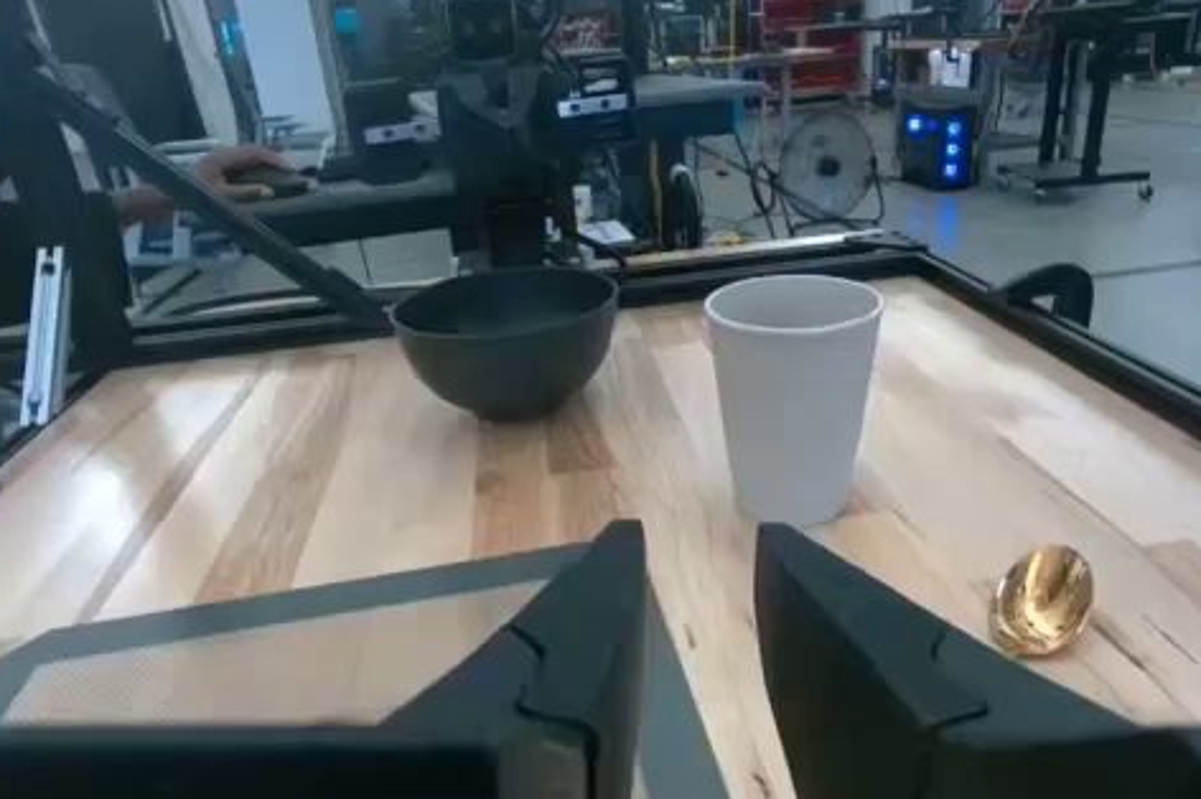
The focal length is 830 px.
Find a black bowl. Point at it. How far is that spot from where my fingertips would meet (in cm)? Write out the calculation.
Where the fingertips would meet: at (703, 552), depth ≈ 10.9 cm
Black bowl: at (533, 362), depth ≈ 50.4 cm
Ahead = object depth - fingertip depth = 50.4 - 10.9 = 39.5 cm
Right of the fingertips ≈ -6.6 cm
Down from the fingertips ≈ -4.9 cm
Distance = √(ahead² + right² + down²) = √(39.5² + (-6.6)² + (-4.9)²) = 40.3 cm
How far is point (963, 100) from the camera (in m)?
4.339
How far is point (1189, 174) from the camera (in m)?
4.577
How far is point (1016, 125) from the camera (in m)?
4.750
